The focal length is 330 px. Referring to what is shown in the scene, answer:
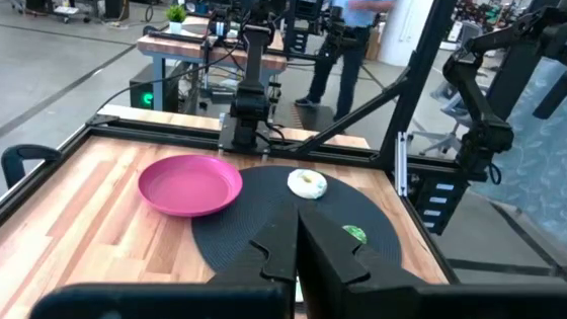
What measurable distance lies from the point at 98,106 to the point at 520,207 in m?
3.47

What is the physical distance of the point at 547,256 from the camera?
212.3cm

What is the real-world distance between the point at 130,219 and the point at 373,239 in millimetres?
434

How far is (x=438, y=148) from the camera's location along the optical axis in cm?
306.2

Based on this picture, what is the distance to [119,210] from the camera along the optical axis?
0.56m

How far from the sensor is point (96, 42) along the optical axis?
4.32 m

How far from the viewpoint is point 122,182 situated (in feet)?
2.06

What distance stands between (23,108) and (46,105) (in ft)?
0.51

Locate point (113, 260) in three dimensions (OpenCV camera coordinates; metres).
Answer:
(-0.250, 0.149, 0.469)

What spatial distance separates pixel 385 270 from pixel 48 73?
402.5 centimetres

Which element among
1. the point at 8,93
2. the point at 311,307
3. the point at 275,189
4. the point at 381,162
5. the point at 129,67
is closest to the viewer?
the point at 311,307

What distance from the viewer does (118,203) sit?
0.58 meters

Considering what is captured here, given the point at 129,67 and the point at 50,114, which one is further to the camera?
the point at 129,67

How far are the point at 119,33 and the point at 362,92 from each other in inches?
143.33

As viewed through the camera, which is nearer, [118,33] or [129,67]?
[129,67]

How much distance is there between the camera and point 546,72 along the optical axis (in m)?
2.00

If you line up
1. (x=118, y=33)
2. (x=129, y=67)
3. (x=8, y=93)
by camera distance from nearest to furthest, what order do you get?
(x=8, y=93) → (x=129, y=67) → (x=118, y=33)

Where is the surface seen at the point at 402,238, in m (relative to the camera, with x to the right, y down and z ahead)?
(0.227, 0.151, 0.633)

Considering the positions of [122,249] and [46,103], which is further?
[46,103]

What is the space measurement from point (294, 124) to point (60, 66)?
103.65 inches

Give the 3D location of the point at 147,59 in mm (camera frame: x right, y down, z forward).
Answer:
(-1693, -1246, 4002)

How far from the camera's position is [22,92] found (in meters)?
2.72

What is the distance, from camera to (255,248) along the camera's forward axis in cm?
7.1
